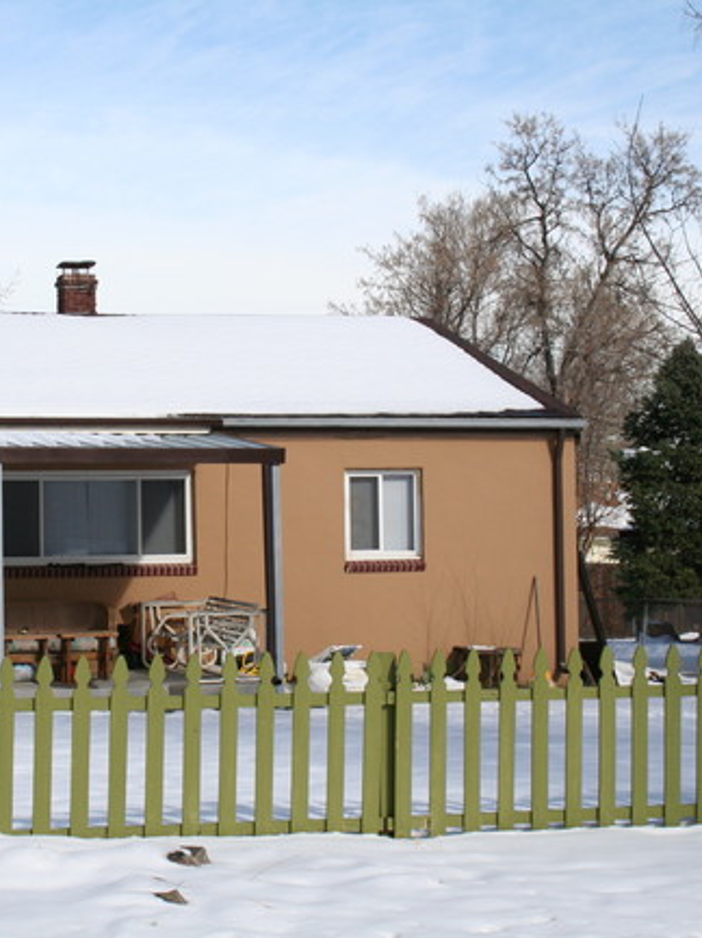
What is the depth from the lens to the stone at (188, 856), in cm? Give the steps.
Edges: (165, 856), (209, 856)
Real size across the view ≈ 20.2 cm
Size in the image = 209 - 165 = 44 px
Focal length ≈ 1530 px
Depth = focal length · real size / size in the image = 1530 · 20.2 / 44 = 702.4 cm
